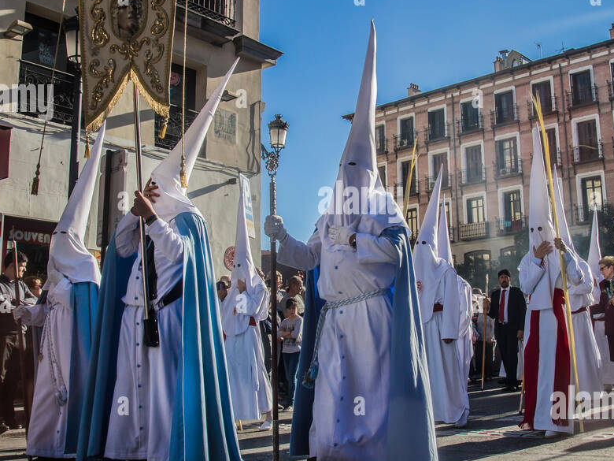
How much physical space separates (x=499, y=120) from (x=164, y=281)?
39.2 metres

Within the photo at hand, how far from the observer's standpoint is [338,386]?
166 inches

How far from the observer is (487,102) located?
42093 mm

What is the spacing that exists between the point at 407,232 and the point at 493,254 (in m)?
36.5

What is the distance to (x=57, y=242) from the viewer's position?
255 inches

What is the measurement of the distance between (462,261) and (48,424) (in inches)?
1461

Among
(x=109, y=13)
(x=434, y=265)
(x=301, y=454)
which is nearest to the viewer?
(x=301, y=454)

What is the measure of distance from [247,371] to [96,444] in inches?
150

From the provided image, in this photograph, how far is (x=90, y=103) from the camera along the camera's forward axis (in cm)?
615

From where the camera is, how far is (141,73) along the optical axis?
5.94 m

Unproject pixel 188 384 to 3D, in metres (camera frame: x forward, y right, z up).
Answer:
(4.73, -0.82, -1.07)

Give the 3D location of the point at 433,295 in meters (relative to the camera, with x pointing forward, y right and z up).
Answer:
(8.43, 1.61, -0.82)

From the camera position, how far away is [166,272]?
5.09 meters

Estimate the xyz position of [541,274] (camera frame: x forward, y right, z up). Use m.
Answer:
(6.92, 2.49, -0.47)

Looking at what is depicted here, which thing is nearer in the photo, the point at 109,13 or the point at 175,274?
the point at 175,274

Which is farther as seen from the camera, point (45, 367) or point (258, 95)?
point (258, 95)

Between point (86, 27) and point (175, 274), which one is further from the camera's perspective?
point (86, 27)

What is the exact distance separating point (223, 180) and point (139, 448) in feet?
35.8

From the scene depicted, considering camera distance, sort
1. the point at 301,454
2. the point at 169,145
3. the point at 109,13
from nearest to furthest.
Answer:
the point at 301,454 < the point at 109,13 < the point at 169,145

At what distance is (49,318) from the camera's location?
643 cm

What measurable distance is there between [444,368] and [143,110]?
889 cm

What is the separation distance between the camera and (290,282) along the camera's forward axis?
11.7m

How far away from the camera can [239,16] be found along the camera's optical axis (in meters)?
16.2
